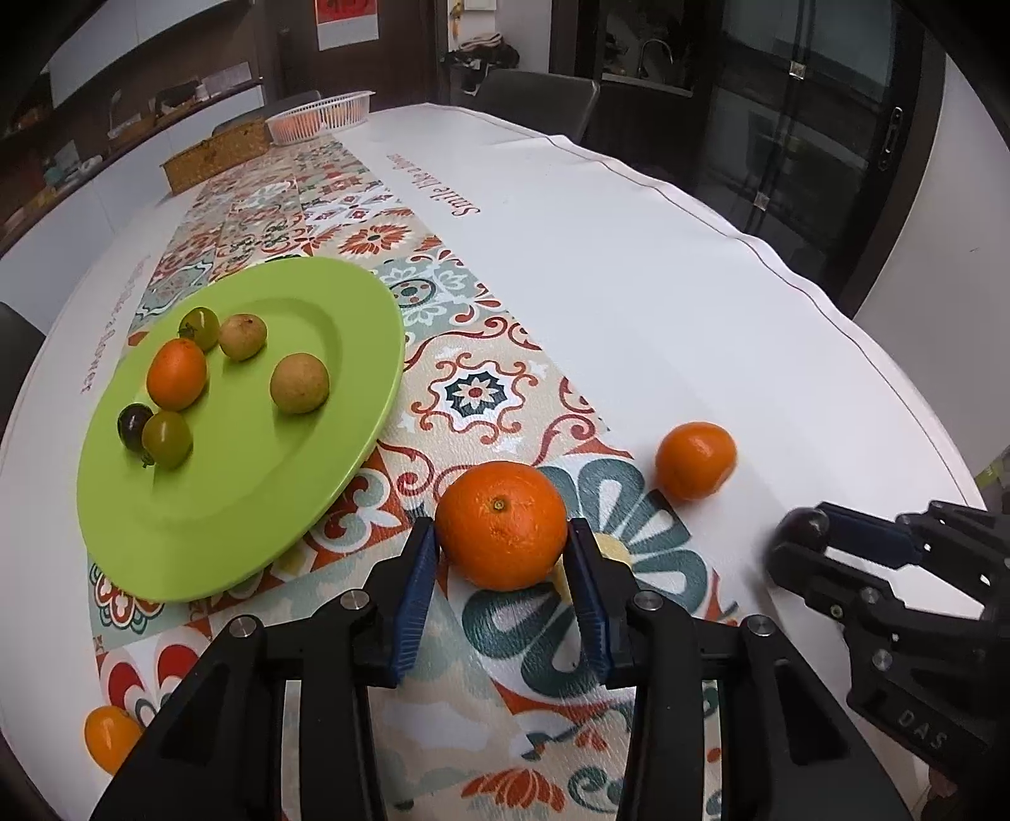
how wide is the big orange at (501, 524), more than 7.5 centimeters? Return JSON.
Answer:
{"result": false}
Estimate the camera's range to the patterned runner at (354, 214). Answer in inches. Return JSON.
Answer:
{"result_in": 12}
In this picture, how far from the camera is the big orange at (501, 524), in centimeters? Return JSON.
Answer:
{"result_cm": 10}
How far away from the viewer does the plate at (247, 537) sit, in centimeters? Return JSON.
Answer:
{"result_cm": 12}
